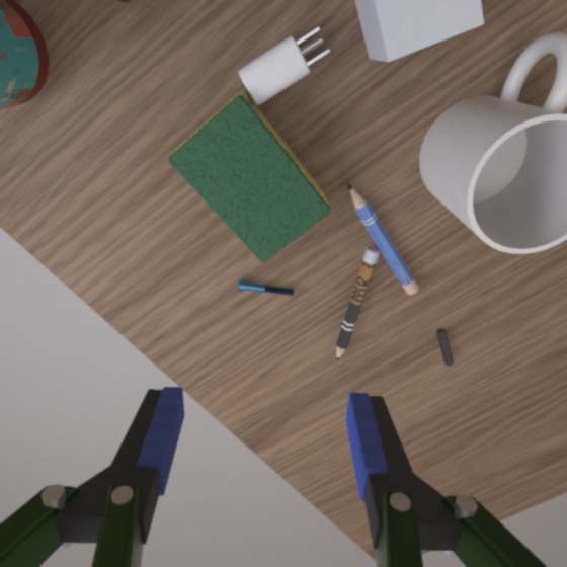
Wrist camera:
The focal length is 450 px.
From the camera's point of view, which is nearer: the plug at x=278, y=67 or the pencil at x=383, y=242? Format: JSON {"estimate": "plug"}
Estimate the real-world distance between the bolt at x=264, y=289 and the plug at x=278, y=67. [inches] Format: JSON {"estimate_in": 6.2}
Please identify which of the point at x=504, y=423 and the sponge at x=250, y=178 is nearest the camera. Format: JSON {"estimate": "sponge at x=250, y=178"}
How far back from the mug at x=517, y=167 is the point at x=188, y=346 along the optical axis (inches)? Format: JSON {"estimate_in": 2.7}
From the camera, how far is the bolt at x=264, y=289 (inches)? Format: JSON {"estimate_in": 13.9}
